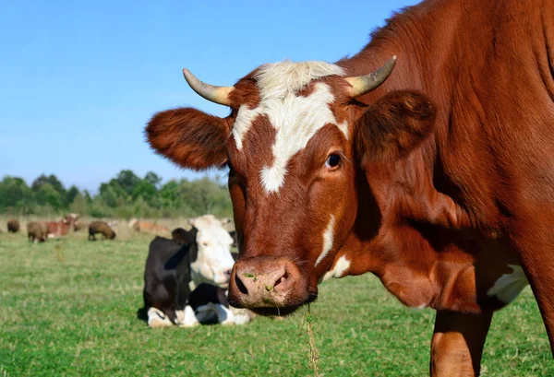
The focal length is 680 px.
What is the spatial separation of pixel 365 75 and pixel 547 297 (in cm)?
166

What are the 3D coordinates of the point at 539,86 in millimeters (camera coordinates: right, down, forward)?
(1367, -533, 3514)

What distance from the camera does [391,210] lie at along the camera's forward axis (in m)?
4.26

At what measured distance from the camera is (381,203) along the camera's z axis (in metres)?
4.21

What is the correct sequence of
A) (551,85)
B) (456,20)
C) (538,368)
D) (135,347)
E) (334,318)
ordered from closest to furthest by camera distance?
(551,85)
(456,20)
(538,368)
(135,347)
(334,318)

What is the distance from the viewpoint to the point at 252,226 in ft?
11.4

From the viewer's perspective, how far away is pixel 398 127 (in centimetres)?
372

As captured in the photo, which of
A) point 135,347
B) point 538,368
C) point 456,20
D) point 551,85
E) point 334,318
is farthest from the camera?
point 334,318

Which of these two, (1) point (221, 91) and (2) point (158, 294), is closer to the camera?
(1) point (221, 91)

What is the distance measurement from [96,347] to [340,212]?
4.95 m

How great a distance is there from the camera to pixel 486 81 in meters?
3.69

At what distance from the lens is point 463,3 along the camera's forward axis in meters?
4.16

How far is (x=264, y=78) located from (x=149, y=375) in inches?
142

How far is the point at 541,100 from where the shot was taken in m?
3.47

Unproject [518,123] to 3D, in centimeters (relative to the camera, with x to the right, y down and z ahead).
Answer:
(125, -34, 349)

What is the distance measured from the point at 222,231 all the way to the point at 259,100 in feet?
22.8

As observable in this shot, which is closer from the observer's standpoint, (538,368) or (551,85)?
(551,85)

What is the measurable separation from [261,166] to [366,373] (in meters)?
3.27

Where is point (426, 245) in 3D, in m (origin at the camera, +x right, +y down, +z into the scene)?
(0.97, 0.37, 4.38)

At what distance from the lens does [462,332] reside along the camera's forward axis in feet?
15.1

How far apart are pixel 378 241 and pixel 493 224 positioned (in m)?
0.87

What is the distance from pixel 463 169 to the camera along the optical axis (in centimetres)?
374

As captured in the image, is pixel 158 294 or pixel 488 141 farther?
pixel 158 294
